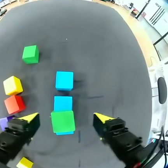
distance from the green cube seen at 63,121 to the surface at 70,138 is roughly 8.2 cm
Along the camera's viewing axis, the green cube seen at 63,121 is 9.7 cm out.
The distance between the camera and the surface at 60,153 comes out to 13.1 cm.
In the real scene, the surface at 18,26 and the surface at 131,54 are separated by 41.6 cm, point to point.
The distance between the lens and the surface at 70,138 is 14.6 cm.
